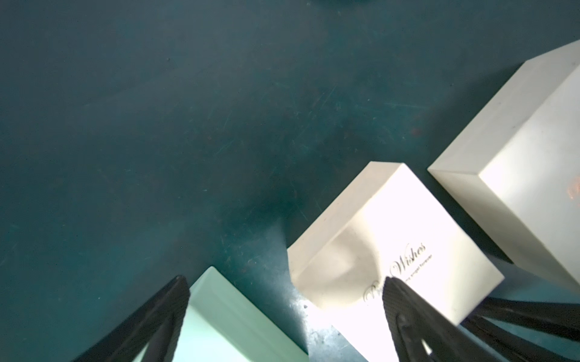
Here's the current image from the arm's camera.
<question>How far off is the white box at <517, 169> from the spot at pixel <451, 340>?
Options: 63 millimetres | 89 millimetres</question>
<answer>89 millimetres</answer>
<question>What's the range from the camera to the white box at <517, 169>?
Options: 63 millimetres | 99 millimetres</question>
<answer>99 millimetres</answer>
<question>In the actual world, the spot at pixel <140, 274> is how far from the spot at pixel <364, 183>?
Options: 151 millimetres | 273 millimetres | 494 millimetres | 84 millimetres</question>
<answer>151 millimetres</answer>
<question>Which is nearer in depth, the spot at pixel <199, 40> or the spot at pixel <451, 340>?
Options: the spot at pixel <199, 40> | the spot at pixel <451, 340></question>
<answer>the spot at pixel <451, 340></answer>
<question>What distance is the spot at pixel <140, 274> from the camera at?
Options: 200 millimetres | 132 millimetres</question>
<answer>132 millimetres</answer>
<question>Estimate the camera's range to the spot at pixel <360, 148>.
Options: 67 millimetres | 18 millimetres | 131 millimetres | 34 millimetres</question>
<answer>131 millimetres</answer>
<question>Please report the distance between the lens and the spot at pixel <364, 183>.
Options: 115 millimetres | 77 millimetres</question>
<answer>115 millimetres</answer>
